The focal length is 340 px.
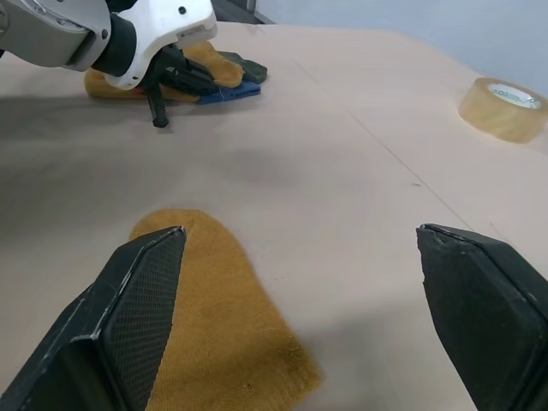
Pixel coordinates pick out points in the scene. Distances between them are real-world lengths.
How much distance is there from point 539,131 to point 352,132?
316 mm

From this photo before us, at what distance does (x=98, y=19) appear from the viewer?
254 mm

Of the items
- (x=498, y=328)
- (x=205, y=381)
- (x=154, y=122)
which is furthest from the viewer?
(x=154, y=122)

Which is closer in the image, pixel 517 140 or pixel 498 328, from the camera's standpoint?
pixel 498 328

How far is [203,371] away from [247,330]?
1.27 inches

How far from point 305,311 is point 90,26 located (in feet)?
0.833

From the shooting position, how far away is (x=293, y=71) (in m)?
0.501

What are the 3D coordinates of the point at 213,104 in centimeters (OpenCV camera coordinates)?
(-6.3, -11.4, 38.3)

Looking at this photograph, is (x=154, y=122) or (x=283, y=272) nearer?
(x=283, y=272)

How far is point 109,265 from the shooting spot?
0.072 m

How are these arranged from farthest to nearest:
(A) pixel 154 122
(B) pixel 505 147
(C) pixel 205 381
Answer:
(B) pixel 505 147, (A) pixel 154 122, (C) pixel 205 381

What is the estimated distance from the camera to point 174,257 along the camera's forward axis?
9.4 centimetres

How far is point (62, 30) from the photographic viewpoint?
9.02 inches

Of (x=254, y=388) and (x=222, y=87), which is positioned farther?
(x=222, y=87)

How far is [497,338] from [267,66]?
1.624 ft

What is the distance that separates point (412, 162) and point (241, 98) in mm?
210

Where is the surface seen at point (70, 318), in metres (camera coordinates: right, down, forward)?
(-0.036, 0.020, 0.060)

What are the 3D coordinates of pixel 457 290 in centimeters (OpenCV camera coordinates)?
(4.3, 2.0, 7.7)

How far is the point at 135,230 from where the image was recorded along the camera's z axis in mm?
233

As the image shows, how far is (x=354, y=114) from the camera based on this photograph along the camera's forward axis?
1.411 ft

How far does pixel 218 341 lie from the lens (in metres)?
0.185

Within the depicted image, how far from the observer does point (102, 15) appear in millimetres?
256

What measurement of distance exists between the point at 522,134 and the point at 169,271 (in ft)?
1.725
